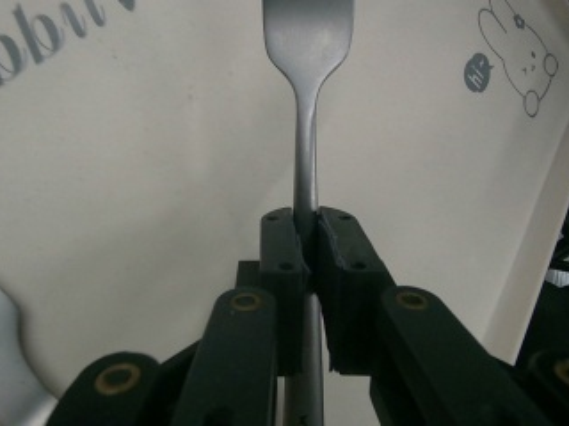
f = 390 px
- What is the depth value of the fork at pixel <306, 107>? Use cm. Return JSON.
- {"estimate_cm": 9.2}
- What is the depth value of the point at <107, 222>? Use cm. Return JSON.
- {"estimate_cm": 11.4}
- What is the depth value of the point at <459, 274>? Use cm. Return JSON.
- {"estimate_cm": 18.5}
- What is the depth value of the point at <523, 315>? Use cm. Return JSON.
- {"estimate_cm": 18.4}
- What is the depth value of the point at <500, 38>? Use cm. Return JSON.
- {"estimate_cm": 24.2}
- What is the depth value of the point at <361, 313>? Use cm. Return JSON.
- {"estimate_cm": 6.8}
